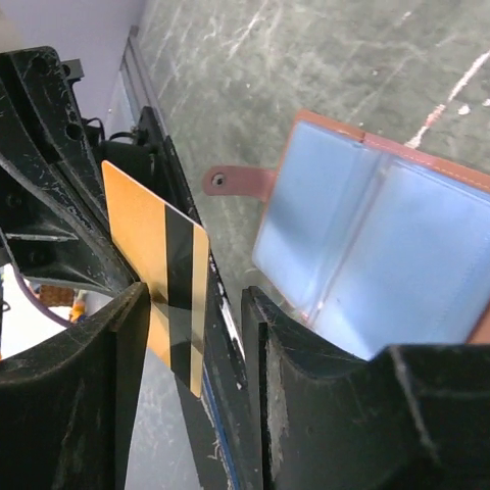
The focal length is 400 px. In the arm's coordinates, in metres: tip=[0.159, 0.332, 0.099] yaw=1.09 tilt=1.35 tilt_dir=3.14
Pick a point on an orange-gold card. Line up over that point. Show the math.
Orange-gold card: at (160, 242)
Where the gripper would land: (202, 287)
Gap right in the picture: about 0.014 m (measured parallel to the ground, though from here the point appears left of the landing spot)
Gap up in the picture: about 0.013 m
Picture right, in the arm's axes = (cos(yaw), sin(yaw)) = (cos(1.09), sin(1.09)) = (0.462, 0.887)
Picture up, in the arm's axes = (-sin(yaw), cos(yaw)) = (-0.887, 0.462)
Move = gap right * picture right + gap up * picture up = 0.014 * (0.462, 0.887) + 0.013 * (-0.887, 0.462) = (-0.005, 0.018) m
Target = tip + move = (0.159, 0.332) + (-0.005, 0.018) = (0.154, 0.350) m
Length of the move = sqrt((-0.005)^2 + 0.018^2) = 0.019 m
Already lined up (within 0.02 m)? 0.019 < 0.02, so yes
